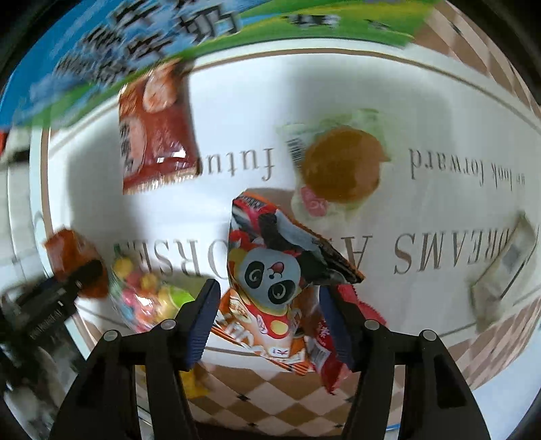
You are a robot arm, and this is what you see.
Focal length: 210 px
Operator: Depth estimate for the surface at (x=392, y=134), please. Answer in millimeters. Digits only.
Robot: 101
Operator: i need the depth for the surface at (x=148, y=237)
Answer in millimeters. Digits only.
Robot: 141
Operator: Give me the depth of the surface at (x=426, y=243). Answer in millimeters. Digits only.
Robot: 112
